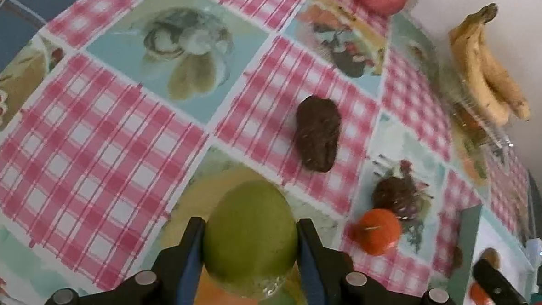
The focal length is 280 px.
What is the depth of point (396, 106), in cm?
26.7
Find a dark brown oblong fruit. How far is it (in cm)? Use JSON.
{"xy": [317, 116], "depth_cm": 19.3}
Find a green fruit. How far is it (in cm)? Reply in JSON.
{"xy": [251, 238], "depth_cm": 9.9}
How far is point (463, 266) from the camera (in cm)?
21.0
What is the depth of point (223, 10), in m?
0.233
